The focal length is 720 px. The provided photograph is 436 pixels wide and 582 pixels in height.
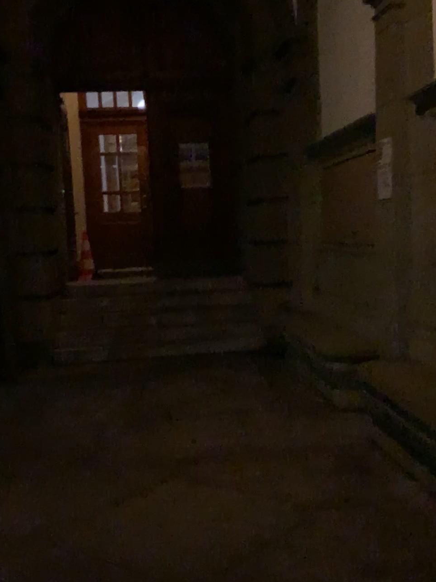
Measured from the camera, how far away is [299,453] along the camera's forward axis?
4488 millimetres

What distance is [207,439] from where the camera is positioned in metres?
4.85

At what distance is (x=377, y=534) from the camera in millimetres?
3335

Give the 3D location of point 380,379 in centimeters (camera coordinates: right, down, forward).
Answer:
(95, 51, 423)

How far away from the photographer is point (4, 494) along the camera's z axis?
13.4ft

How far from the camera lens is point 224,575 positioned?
9.95ft

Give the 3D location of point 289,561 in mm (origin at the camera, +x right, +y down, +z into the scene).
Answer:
(305, 1157, 3125)

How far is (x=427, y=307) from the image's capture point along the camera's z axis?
4.73 meters

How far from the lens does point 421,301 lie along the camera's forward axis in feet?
15.8

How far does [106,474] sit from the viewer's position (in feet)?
14.2

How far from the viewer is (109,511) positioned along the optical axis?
378 cm

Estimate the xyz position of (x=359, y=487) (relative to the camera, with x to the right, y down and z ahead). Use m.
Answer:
(0.76, 1.05, 3.90)
